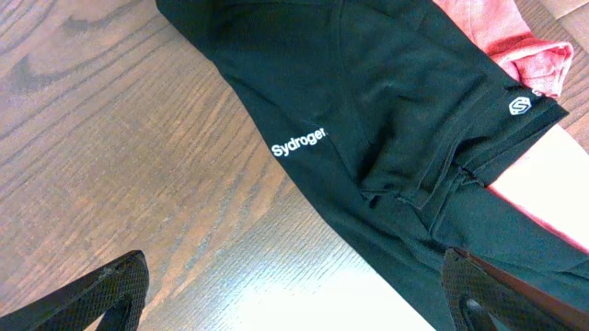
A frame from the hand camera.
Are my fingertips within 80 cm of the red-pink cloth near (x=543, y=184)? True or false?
True.
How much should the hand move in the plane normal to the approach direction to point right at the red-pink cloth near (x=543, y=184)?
Go 0.256 m right and 0.073 m down.
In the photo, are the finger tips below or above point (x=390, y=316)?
In the photo, the finger tips are above point (x=390, y=316).
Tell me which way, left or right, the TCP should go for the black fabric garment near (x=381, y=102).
Right, I think.
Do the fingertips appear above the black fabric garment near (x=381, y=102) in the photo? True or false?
False.
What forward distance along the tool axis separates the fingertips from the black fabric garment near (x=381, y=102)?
I'd say 0.224 m.
